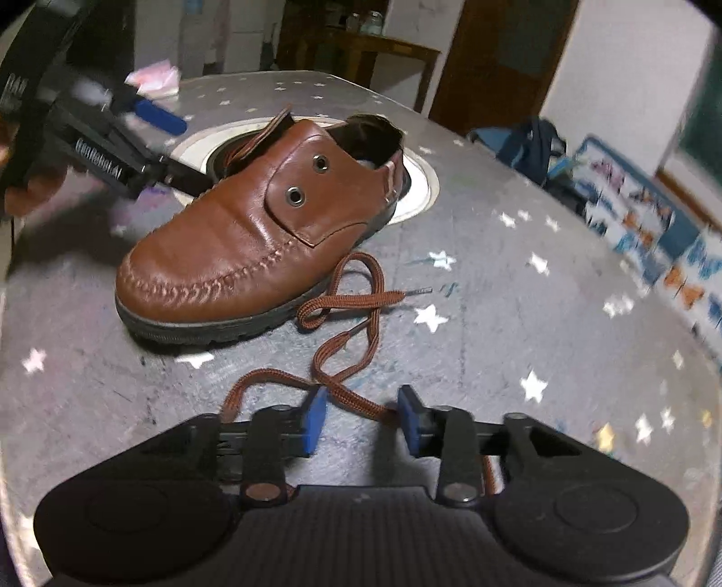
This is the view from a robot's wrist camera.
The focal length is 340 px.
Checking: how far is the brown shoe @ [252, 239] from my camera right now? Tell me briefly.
About 6.9 in.
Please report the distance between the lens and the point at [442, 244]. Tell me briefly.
11.3 in, roughly.
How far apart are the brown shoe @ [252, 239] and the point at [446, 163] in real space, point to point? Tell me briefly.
About 13.8 in.
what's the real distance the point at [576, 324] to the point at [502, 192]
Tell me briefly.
About 9.0 in apart.
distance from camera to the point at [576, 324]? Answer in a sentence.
Its depth is about 10.2 in.
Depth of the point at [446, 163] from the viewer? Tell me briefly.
Maybe 16.7 in.
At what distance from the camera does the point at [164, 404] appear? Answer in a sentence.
The point at [164, 404] sits about 5.9 in away.
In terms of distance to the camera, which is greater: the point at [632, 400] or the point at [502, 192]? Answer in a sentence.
It would be the point at [502, 192].
